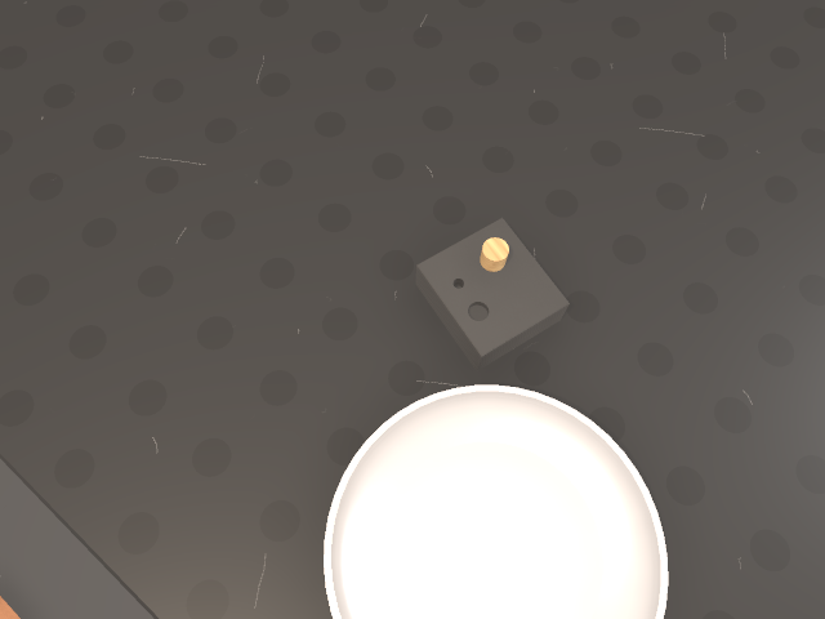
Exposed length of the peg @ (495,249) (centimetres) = 1.3
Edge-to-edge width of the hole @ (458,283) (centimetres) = 0.6
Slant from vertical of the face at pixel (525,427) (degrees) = 64
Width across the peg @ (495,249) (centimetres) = 1.5
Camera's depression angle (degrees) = 66
